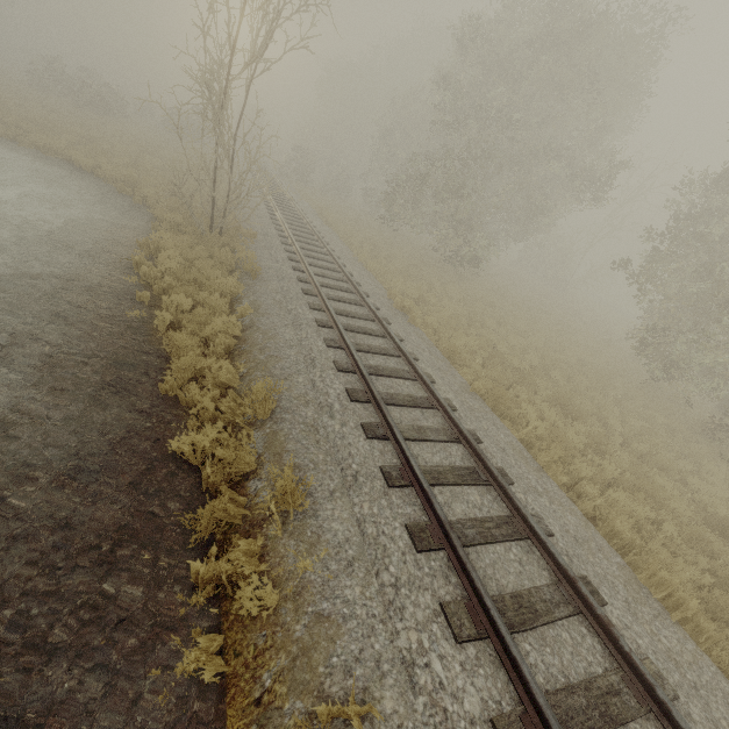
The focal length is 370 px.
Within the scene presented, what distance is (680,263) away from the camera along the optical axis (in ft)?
47.7

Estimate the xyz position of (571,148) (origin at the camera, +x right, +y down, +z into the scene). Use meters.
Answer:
(12.48, -13.02, 22.47)

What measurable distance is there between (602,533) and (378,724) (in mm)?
5500

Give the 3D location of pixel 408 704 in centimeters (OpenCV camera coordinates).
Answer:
(40, 308, 334)

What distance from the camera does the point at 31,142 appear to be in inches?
671

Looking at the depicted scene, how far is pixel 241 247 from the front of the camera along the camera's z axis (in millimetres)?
12561

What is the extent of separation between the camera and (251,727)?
3175 millimetres

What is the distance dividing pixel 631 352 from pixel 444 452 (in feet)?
64.3

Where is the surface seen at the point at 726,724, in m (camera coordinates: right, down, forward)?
(4.12, 4.11, 4.18)

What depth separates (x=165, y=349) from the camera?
7.54 m

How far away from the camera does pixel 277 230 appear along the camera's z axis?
53.1 ft

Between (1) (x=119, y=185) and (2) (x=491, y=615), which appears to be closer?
(2) (x=491, y=615)

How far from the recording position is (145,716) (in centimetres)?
315

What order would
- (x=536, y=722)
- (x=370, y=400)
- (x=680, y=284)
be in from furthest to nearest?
(x=680, y=284) → (x=370, y=400) → (x=536, y=722)

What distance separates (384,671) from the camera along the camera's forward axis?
3.50m

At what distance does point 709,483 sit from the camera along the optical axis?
982 centimetres

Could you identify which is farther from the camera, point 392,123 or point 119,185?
point 392,123

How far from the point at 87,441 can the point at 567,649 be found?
21.6 ft

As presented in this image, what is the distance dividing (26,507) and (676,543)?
10.7 m

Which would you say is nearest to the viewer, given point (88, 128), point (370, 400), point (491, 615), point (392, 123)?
point (491, 615)

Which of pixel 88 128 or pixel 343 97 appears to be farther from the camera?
pixel 343 97
